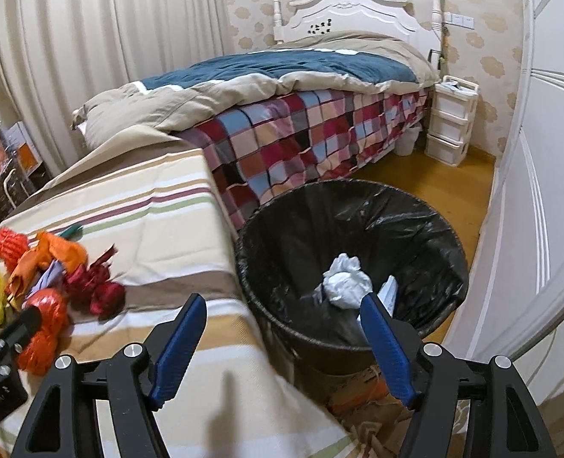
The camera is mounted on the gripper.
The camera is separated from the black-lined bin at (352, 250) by 39.7cm.
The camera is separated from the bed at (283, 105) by 63.2cm.
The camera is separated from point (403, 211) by 35.0cm.
